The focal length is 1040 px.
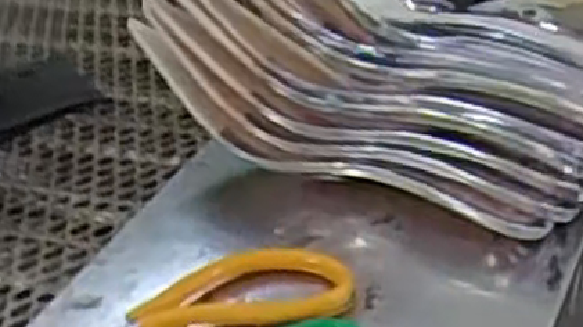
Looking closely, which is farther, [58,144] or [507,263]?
[58,144]

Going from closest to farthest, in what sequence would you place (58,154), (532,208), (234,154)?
(532,208), (234,154), (58,154)

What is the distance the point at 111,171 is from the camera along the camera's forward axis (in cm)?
65.2

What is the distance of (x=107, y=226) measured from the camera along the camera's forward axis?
60.4cm

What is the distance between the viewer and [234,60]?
1.743 feet

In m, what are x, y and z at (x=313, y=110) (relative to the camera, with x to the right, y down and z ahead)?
(0.012, -0.027, 0.531)

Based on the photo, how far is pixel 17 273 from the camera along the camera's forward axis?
1.884 feet

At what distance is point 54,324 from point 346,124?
6.74 inches

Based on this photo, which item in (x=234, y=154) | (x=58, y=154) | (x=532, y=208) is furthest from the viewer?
(x=58, y=154)

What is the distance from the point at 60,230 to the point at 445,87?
24.0 cm

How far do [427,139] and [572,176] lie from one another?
73mm

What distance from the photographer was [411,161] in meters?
0.517

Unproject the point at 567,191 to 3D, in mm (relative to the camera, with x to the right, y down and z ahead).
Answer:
(131, 13, 488)

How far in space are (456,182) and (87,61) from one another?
1.245 feet

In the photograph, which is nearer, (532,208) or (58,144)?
(532,208)

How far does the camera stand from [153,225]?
561mm

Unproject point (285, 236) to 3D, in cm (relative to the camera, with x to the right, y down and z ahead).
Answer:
(-0.3, 3.7, 53.0)

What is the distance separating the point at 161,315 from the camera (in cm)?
47.4

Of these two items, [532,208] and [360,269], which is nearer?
[532,208]

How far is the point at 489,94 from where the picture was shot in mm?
504

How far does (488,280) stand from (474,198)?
4.4 cm

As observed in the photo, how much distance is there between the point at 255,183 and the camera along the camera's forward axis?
1.826 ft

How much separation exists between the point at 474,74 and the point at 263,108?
10.8 cm
